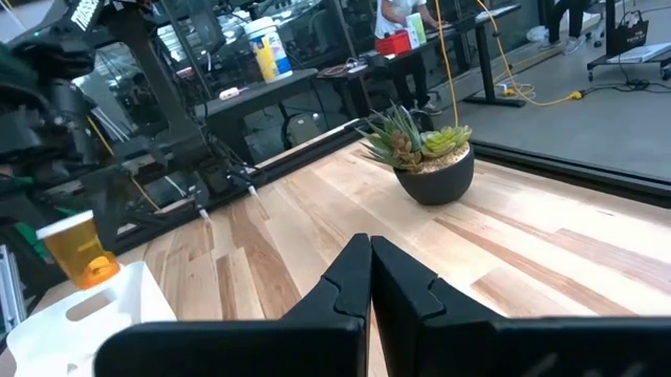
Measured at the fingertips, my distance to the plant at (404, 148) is 315 mm.
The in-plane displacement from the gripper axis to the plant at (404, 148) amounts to 65 mm right and 41 mm down.
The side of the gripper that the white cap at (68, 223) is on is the left.
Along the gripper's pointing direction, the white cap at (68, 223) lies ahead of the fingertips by 182 mm.
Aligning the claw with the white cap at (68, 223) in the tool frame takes 262 mm left and 82 mm down.
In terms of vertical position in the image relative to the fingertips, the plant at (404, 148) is further up.
